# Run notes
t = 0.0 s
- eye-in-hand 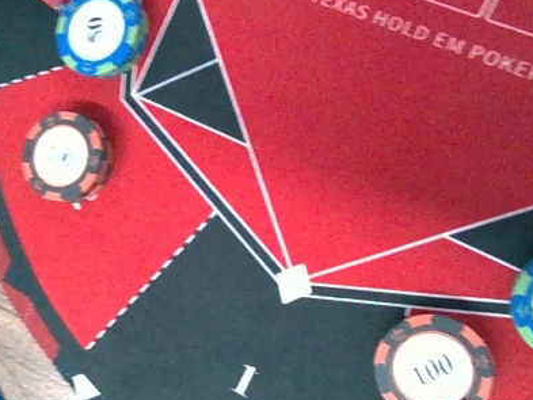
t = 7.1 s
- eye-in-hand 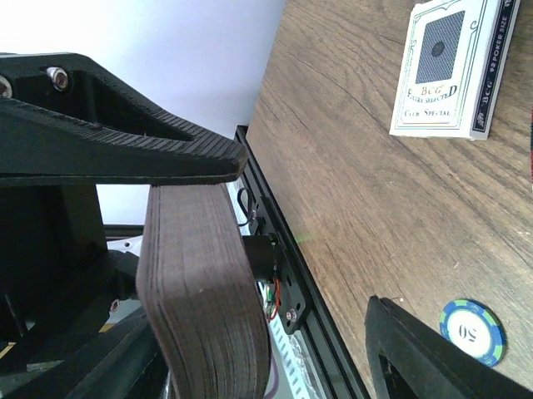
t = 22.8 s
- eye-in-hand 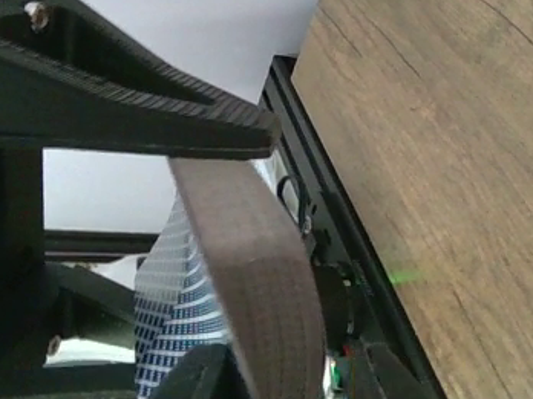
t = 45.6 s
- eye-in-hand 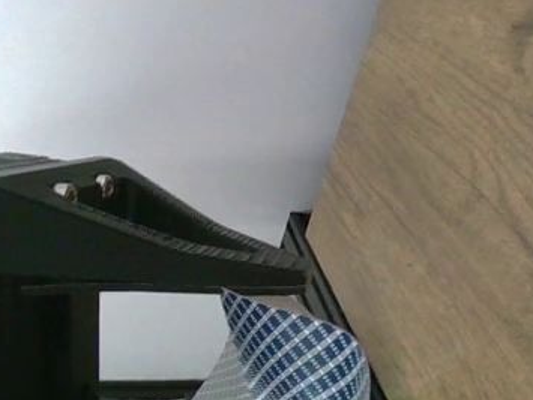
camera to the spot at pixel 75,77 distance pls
0.591 metres

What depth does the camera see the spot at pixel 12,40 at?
0.566 metres

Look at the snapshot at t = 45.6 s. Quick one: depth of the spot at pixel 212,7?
0.584 metres

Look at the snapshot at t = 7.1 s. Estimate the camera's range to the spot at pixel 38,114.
0.073 metres

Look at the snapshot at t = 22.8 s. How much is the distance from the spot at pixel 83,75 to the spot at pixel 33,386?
0.075 metres

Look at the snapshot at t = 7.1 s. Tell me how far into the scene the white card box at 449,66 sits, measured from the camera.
0.201 metres

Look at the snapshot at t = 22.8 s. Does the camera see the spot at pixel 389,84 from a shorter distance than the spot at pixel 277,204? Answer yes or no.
no

